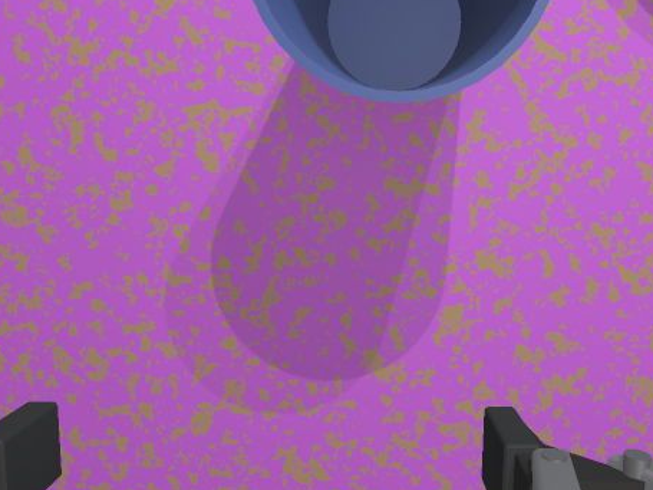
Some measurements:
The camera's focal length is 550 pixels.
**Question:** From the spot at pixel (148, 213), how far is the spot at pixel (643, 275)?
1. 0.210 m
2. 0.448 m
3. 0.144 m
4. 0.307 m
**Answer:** 1.

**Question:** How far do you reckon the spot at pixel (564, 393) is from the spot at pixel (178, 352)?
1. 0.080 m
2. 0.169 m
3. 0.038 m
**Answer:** 2.

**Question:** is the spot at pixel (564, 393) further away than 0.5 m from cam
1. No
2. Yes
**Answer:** 1.

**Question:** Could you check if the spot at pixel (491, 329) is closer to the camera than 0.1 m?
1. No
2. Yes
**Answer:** 1.

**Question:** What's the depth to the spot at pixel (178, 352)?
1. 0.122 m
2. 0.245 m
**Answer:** 2.

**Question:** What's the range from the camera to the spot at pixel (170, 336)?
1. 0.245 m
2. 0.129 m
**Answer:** 1.

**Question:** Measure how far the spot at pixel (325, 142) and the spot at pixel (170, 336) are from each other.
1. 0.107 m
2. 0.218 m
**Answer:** 1.

